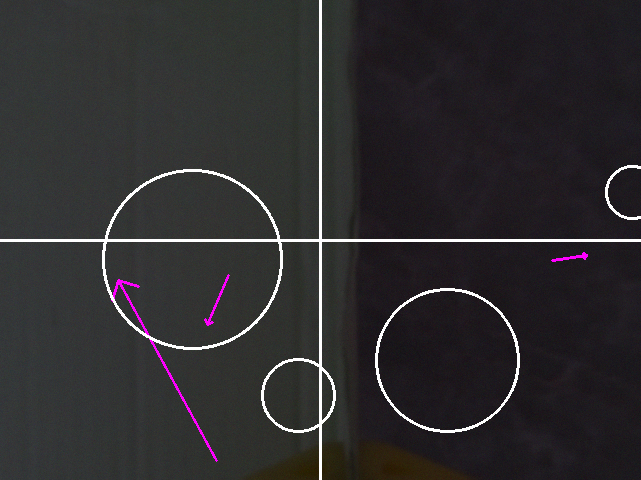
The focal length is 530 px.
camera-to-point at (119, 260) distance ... 12.6 cm.
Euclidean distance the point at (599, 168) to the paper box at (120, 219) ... 17.9 cm.
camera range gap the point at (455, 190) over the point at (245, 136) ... 4.4 cm.
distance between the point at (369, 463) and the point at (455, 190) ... 11.9 cm.
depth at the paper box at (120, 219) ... 12.7 cm.
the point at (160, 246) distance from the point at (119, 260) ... 1.0 cm.
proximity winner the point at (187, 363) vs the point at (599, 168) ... The point at (187, 363).
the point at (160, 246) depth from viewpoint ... 12.9 cm.
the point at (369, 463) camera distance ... 7.9 cm.
